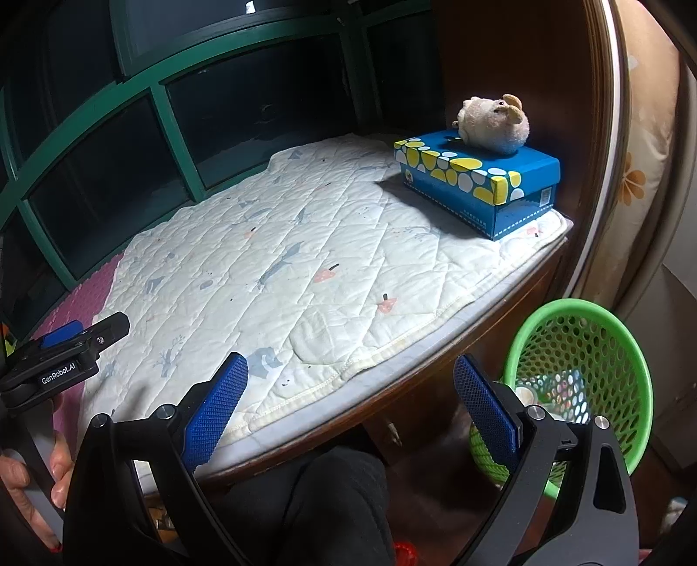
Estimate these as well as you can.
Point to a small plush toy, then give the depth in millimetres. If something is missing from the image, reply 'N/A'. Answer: [495, 124], 254 millimetres
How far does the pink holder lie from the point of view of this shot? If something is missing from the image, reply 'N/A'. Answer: N/A
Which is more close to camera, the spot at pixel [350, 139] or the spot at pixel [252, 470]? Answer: the spot at pixel [252, 470]
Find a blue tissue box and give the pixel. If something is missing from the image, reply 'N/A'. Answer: [479, 183]
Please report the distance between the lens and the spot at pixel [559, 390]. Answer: approx. 357 millimetres
